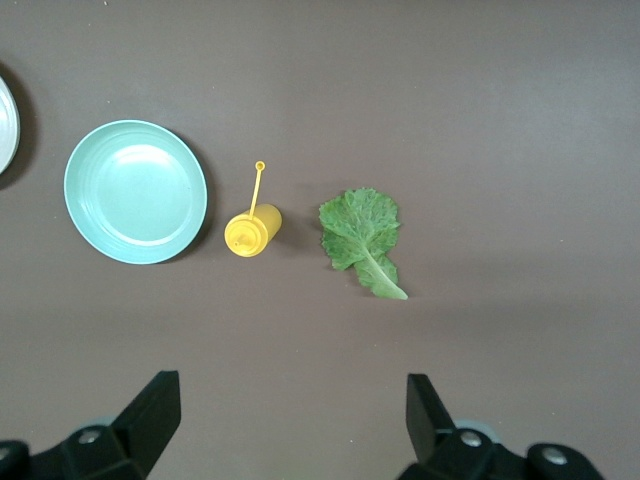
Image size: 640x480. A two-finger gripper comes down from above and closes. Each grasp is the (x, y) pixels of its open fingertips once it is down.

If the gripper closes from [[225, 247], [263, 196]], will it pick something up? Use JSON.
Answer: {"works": true}

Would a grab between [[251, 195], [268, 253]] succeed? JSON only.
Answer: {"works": true}

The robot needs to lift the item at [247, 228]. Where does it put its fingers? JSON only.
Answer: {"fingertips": [[214, 247], [284, 213]]}

